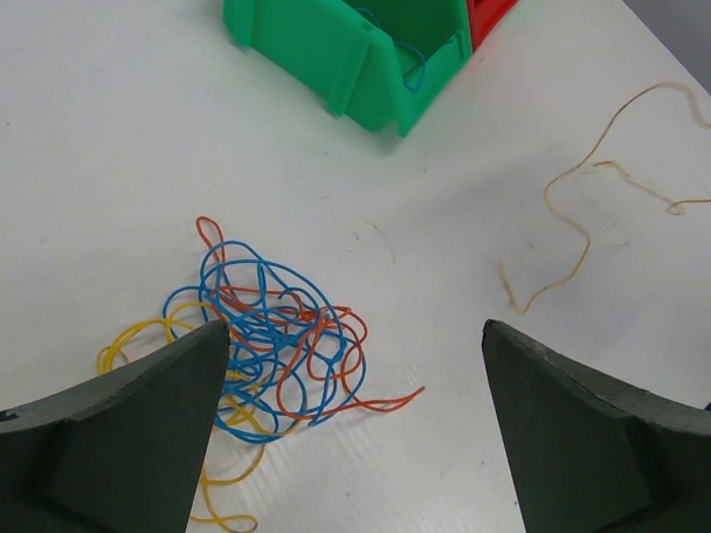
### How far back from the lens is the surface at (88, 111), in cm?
roughly 29.5 cm

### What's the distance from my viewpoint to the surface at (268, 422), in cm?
roughly 24.3 cm

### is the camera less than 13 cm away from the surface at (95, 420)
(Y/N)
Y

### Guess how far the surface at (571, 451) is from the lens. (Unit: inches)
roughly 3.4 in

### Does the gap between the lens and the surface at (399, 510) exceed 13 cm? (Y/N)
Y

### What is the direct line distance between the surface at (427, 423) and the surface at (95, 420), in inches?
roughly 8.7 in

